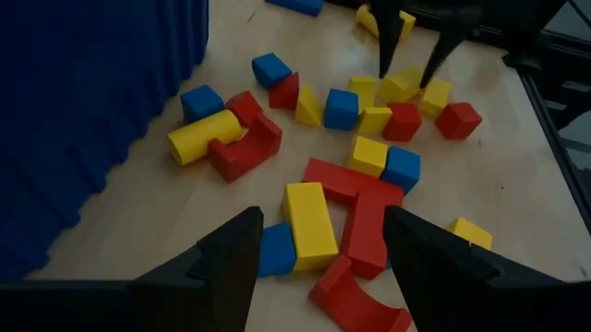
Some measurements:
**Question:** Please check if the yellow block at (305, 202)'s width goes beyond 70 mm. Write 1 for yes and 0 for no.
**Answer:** 0

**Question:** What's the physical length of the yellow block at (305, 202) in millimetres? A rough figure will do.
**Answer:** 65 mm

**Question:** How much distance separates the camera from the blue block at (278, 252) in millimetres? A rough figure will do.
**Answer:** 214 mm

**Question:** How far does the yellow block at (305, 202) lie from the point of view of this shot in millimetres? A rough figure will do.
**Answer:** 232 mm

